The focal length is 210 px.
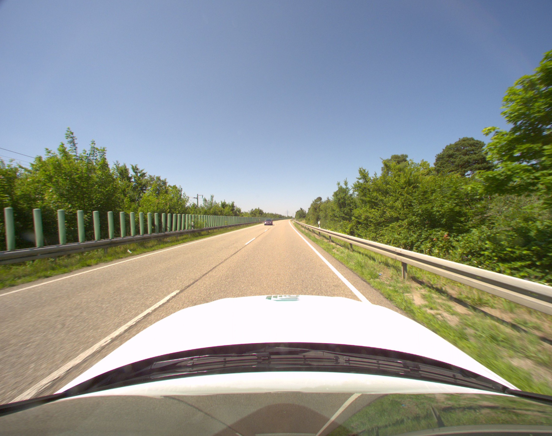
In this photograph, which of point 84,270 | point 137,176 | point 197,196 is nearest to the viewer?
point 84,270

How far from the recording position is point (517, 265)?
5.81 metres

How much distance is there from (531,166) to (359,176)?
1121 cm

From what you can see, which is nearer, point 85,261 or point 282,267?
point 282,267

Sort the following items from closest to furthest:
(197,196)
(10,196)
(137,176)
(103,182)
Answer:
(10,196), (103,182), (137,176), (197,196)

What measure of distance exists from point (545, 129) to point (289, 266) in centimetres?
663

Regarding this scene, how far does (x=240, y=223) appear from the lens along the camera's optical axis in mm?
36642

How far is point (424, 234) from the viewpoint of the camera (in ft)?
29.0

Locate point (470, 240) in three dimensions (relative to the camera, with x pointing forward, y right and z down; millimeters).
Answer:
(6973, 6435, 779)

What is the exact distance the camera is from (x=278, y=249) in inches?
399

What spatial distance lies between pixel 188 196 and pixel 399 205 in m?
21.3

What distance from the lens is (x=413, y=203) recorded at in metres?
9.62

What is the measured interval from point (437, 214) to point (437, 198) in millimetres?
1286

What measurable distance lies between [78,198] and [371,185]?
661 inches

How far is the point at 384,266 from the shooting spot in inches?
245

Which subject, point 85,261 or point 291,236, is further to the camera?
point 291,236

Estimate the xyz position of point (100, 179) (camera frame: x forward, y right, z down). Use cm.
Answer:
(1205, -1047, -213)

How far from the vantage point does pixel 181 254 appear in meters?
9.09

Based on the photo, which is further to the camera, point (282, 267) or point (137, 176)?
point (137, 176)

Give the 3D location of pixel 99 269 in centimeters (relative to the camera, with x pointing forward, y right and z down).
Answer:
(646, -564, 164)

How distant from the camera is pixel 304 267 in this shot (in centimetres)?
638

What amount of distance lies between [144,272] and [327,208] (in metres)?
26.3

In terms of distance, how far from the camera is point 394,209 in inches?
468
